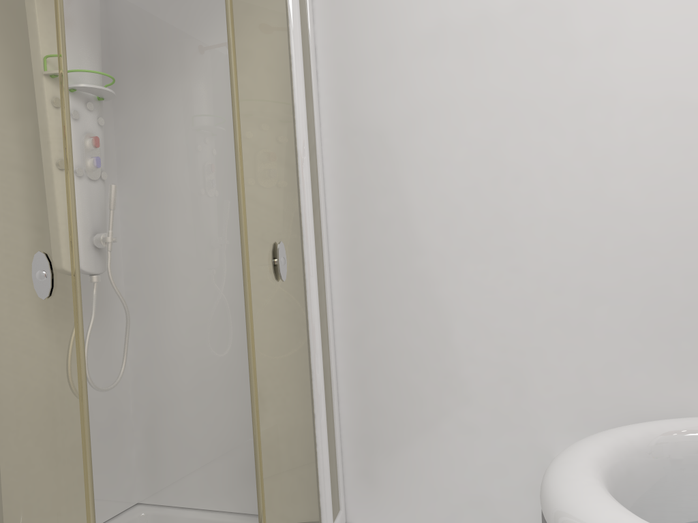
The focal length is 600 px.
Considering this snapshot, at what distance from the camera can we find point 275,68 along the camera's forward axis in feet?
5.55

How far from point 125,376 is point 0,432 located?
3.04ft

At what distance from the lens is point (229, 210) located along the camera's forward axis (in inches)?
84.5

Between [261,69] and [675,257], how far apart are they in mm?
1241

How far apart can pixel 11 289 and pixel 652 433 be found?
155 cm

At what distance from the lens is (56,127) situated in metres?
1.38

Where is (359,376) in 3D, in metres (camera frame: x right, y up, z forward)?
(0.03, -0.38, 1.99)

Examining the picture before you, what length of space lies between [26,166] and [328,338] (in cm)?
101

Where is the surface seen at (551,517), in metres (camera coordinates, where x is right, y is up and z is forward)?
(0.37, -0.47, 1.12)

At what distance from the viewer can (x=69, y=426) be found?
1371 millimetres

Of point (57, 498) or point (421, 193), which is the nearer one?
point (57, 498)

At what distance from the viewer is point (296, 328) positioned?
5.62 ft

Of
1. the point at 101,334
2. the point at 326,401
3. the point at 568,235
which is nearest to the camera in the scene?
the point at 568,235

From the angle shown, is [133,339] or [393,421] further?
[133,339]

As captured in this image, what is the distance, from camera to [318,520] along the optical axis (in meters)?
1.76

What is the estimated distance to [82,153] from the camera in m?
1.91

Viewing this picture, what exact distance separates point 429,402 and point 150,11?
173 cm

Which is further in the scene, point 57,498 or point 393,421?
point 393,421

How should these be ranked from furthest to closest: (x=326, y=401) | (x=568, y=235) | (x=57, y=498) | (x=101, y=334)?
1. (x=101, y=334)
2. (x=326, y=401)
3. (x=568, y=235)
4. (x=57, y=498)

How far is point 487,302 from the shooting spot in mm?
1842

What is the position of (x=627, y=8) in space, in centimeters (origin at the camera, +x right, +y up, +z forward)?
(78, 71, 169)

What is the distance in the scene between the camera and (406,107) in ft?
6.30

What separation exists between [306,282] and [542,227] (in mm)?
715
